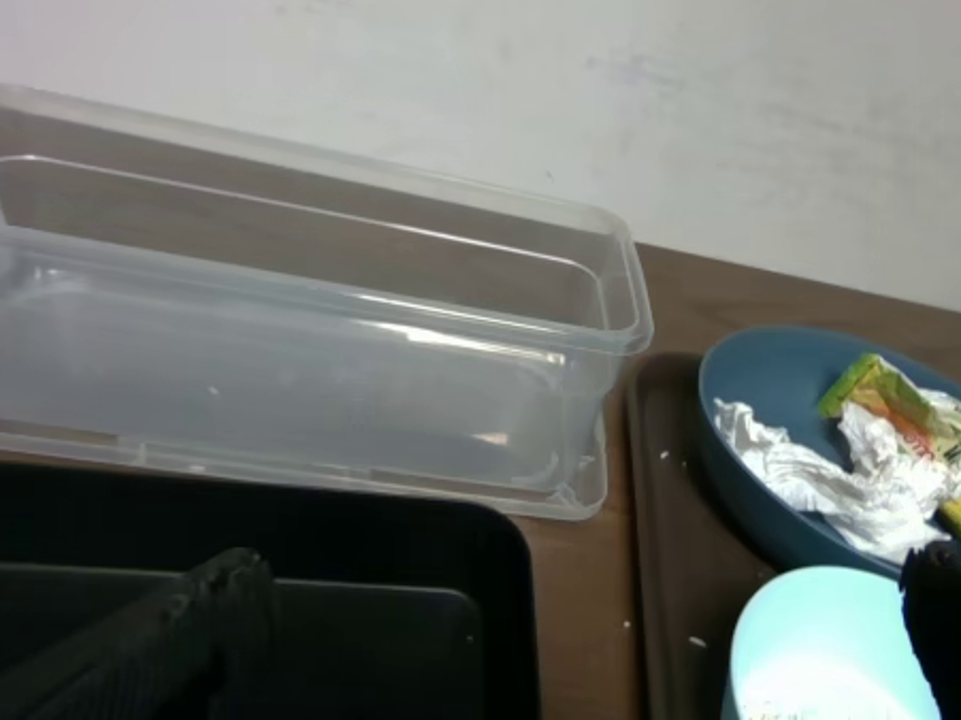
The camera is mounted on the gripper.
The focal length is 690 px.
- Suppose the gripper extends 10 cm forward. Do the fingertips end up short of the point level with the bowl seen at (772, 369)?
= yes
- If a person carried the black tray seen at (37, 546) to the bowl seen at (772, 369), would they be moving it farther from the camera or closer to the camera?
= farther
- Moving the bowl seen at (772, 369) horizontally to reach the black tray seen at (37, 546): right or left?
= left
